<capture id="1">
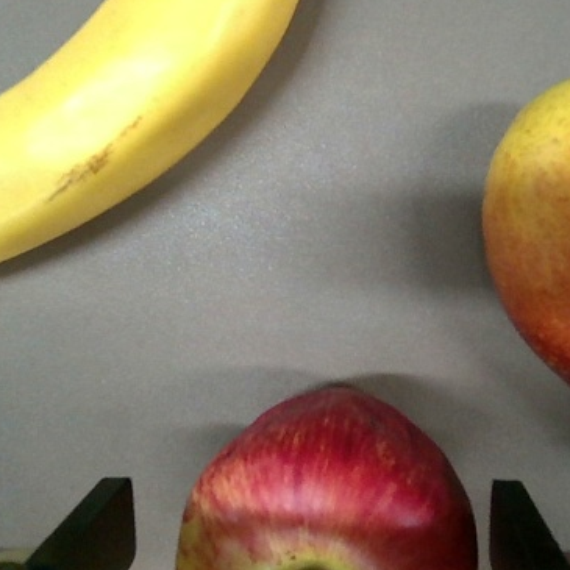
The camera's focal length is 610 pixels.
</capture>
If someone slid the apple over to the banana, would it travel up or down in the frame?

Up.

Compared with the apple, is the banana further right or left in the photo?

Left.

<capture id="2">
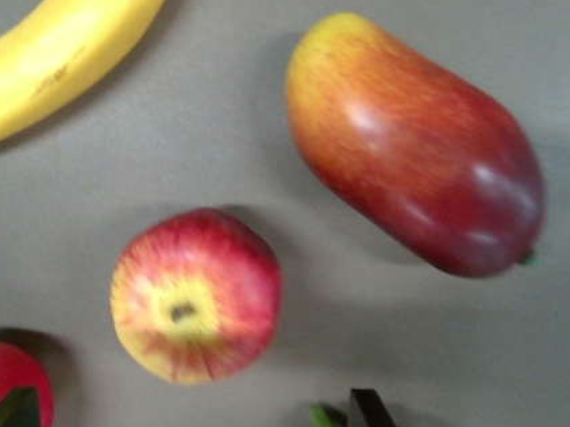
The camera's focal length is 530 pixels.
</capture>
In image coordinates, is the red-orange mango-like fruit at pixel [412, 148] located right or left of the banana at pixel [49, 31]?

Right.

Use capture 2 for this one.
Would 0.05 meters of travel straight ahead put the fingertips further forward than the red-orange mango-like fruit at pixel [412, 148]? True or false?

True.

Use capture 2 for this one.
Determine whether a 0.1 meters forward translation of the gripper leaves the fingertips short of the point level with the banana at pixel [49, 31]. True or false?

False.

